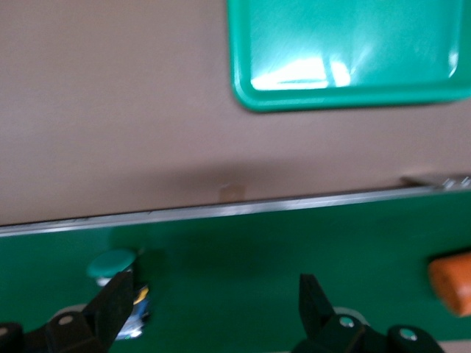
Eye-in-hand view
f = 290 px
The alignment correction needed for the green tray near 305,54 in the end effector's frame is 0.083 m right and 0.172 m up.
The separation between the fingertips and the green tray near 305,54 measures 0.245 m.
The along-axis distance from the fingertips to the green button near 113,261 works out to 0.098 m.
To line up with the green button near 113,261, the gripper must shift left.
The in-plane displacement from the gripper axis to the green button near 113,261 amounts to 0.103 m left and 0.030 m down.
